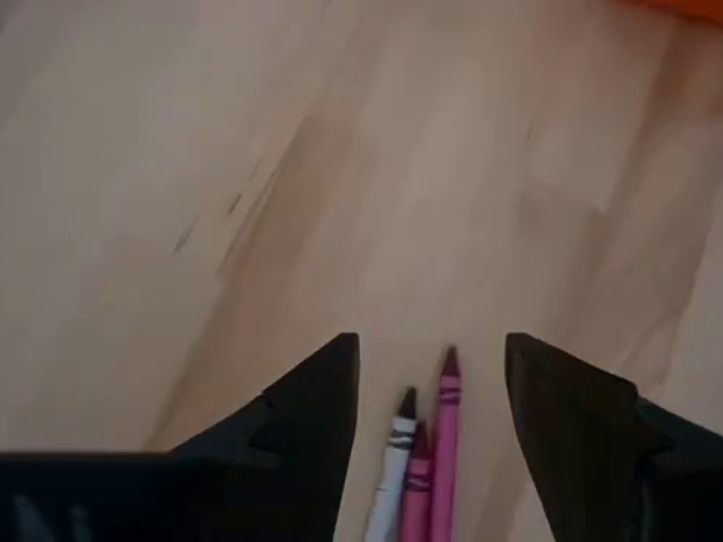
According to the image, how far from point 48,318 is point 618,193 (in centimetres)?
23.0

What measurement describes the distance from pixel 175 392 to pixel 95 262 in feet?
0.18

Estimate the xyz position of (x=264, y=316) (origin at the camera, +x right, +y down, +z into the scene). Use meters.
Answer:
(-0.036, 0.017, 0.184)

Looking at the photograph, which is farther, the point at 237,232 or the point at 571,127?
the point at 571,127

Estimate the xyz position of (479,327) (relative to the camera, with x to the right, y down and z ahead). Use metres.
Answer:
(0.048, 0.023, 0.194)

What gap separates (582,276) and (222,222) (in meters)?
0.15

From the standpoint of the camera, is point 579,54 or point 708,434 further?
point 579,54

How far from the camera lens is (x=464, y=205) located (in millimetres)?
199

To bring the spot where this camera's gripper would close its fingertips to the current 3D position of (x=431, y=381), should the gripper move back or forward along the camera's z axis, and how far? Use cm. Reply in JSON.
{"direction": "forward", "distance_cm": 8.0}

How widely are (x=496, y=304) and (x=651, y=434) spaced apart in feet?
0.45

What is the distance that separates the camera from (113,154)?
0.18 meters

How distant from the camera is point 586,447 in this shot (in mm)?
69

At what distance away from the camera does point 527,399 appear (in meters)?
0.09

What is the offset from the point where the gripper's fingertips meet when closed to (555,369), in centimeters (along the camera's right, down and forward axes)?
(1.5, -0.3, -2.6)

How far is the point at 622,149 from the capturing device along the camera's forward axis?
212 millimetres

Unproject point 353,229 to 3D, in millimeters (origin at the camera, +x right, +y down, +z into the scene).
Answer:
(-3, -16, 192)

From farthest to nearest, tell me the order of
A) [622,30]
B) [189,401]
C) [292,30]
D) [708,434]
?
1. [622,30]
2. [292,30]
3. [189,401]
4. [708,434]

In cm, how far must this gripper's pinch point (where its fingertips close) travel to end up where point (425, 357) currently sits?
8.2

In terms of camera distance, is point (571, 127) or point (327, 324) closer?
point (327, 324)

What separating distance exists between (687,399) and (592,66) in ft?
0.51

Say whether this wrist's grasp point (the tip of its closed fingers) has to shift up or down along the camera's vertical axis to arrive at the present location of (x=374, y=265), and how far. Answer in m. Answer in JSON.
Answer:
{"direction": "up", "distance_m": 0.022}

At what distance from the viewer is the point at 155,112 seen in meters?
0.19

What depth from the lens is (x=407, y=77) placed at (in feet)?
0.67

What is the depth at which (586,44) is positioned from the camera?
21.7 cm

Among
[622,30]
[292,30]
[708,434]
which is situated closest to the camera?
[708,434]

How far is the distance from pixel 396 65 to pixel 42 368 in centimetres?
17.4

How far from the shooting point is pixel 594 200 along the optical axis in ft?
0.68
